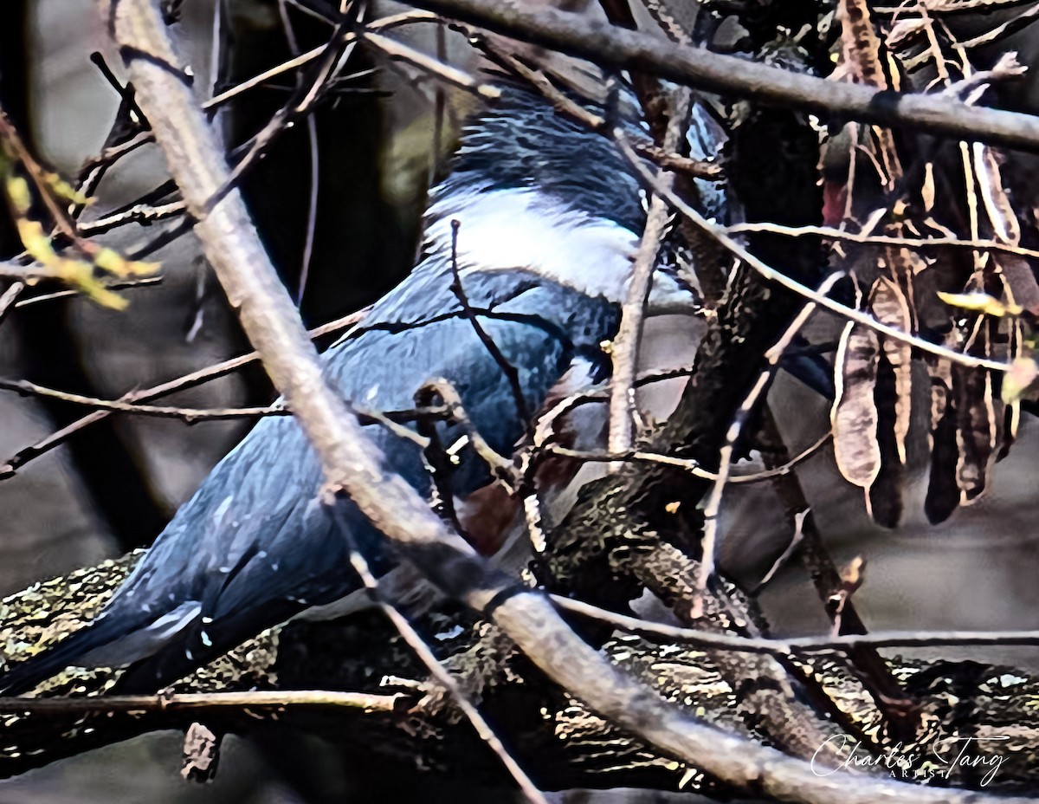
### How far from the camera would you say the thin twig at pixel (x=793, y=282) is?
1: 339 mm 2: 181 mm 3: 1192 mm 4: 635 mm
4

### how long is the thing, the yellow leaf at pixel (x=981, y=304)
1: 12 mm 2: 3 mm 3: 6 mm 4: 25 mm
4

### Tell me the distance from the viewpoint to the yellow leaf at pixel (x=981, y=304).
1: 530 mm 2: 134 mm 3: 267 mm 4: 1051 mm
1

